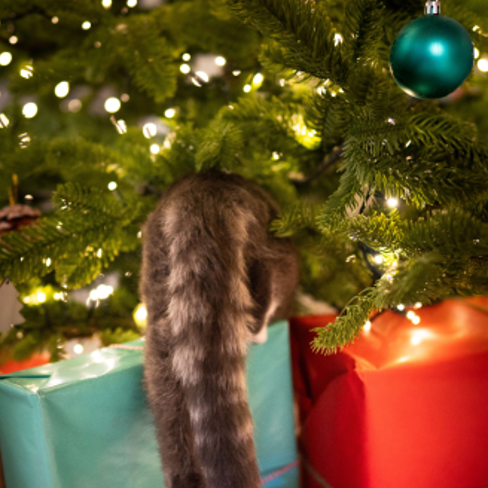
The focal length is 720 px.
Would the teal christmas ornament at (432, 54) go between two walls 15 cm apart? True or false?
true

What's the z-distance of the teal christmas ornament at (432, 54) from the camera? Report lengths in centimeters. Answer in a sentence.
That's 48.8 cm.

